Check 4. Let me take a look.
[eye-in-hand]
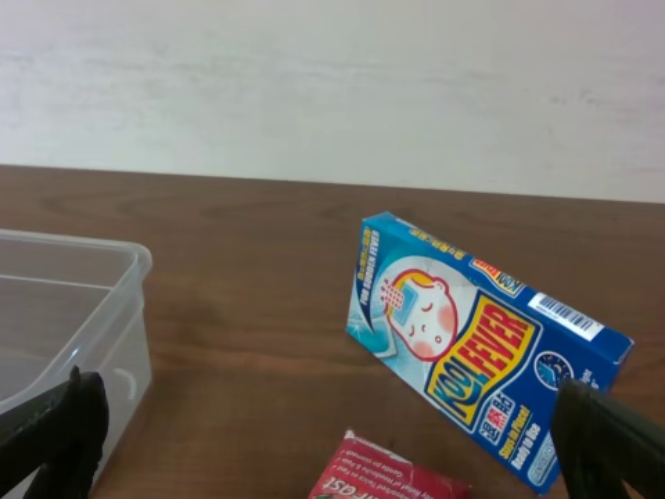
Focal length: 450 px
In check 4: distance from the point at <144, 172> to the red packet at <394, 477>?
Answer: 53.0 centimeters
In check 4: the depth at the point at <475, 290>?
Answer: 25.9 centimeters
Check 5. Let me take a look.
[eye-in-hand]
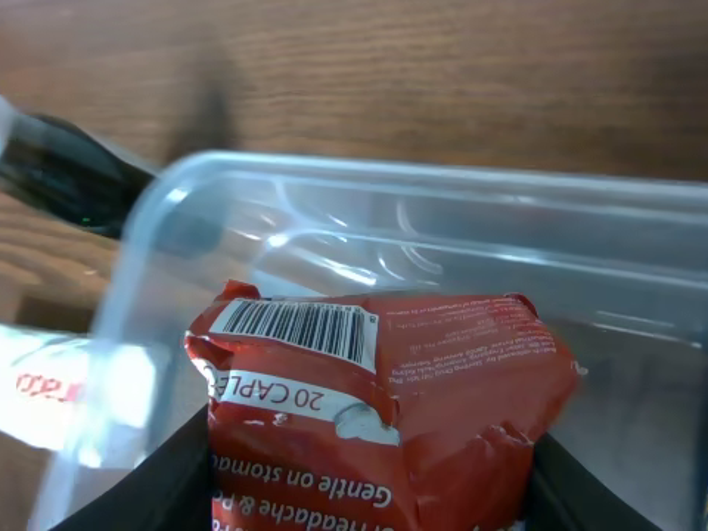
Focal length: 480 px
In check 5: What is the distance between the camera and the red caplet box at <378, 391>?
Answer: 7.2 centimeters
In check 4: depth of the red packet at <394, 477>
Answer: 21.7 centimeters
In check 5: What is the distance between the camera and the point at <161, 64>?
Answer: 26.9 centimeters
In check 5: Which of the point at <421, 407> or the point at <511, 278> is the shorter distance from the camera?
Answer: the point at <421, 407>
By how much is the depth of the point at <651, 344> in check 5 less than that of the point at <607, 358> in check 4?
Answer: 7.3 centimeters
